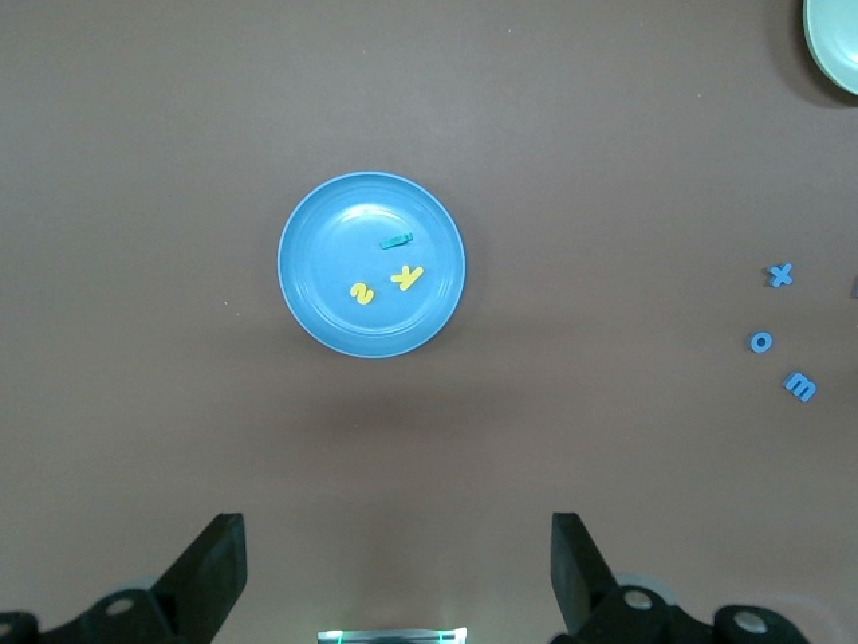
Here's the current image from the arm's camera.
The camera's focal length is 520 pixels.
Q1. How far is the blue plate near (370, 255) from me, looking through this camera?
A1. I'd say 56 centimetres.

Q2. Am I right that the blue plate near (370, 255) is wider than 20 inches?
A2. No

